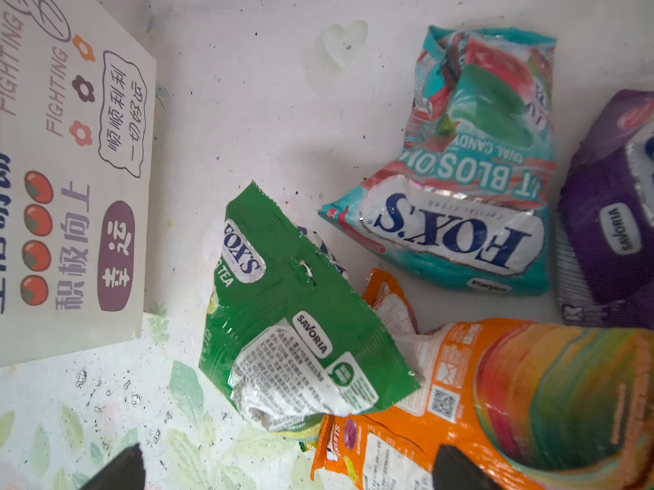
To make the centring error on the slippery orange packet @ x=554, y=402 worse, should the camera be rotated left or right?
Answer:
left
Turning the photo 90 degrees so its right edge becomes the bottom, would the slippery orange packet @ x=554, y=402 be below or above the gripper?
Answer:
below
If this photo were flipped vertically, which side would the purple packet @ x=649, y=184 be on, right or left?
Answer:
right
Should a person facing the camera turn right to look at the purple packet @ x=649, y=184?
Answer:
no
